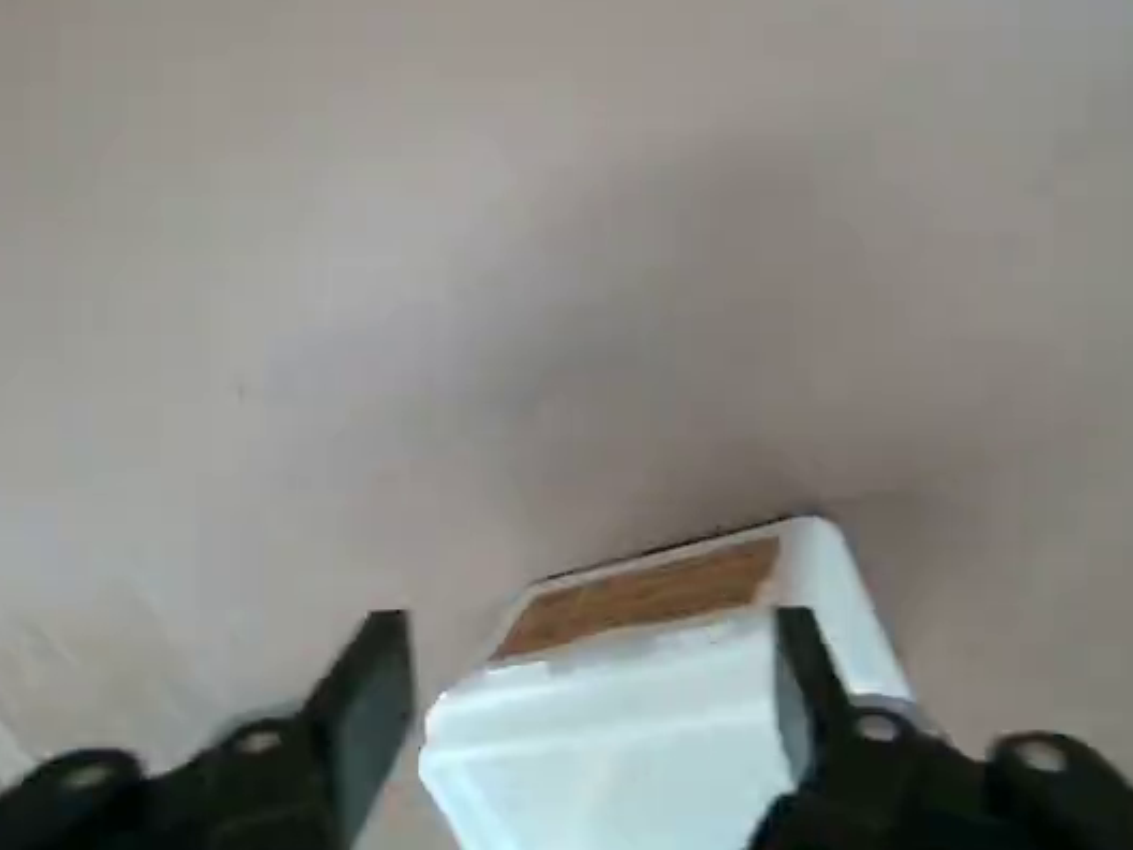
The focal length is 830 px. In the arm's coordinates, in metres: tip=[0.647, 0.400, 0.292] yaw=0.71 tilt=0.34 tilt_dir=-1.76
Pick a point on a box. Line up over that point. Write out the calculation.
Box: pixel (642, 711)
Going straight down, the gripper lands at: (778, 273)
Error right in the image ≈ -0.036 m
Error up in the image ≈ -0.164 m
Image right, in the arm's axes = (cos(yaw), sin(yaw)) = (cos(0.71), sin(0.71)) = (0.758, 0.652)
Image up, in the arm's axes = (-sin(yaw), cos(yaw)) = (-0.652, 0.758)
Move = error right · image right + error up · image up = -0.036 · (0.758, 0.652) + (-0.164) · (-0.652, 0.758) = (0.080, -0.148) m
New position = tip + move = (0.647, 0.400) + (0.080, -0.148) = (0.727, 0.252) m
Length of the move = √(0.080² + (-0.148)²) = 0.168 m
Lined up to begin with (within 0.02 m)? 0.168 ≥ 0.02, so no
